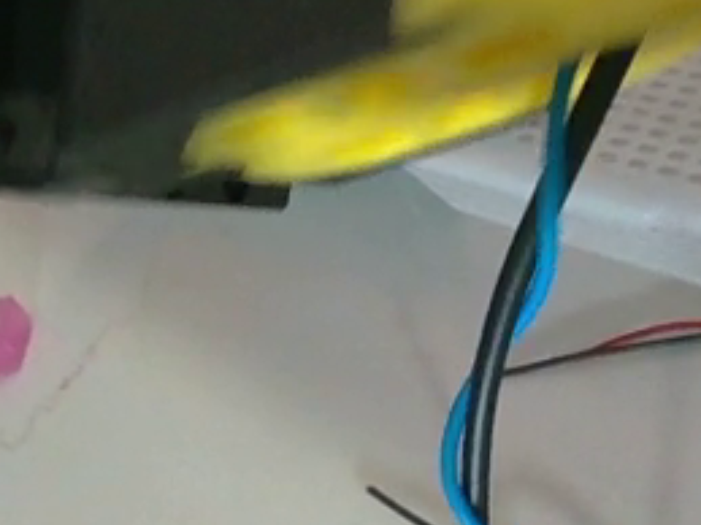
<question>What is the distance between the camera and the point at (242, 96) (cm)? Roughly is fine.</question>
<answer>9 centimeters</answer>
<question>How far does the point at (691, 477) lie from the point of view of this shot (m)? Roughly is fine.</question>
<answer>0.38 meters</answer>
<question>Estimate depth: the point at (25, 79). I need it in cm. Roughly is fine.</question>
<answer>11 centimeters</answer>
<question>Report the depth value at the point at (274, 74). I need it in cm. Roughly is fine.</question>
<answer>8 centimeters</answer>
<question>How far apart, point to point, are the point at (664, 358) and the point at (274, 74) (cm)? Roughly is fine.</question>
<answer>36 centimeters</answer>
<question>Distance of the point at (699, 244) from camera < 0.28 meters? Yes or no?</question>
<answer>No</answer>
